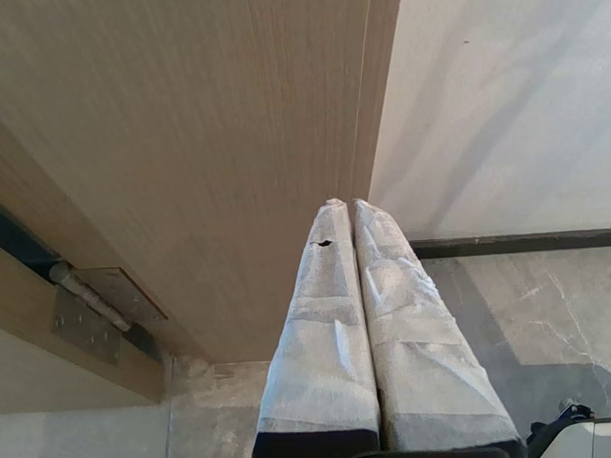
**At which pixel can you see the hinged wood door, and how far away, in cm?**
(x=185, y=138), 27.6 cm

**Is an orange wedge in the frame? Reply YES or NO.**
NO

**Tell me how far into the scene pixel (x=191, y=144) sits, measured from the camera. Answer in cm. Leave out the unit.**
28.1

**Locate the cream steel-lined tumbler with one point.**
Not in the image

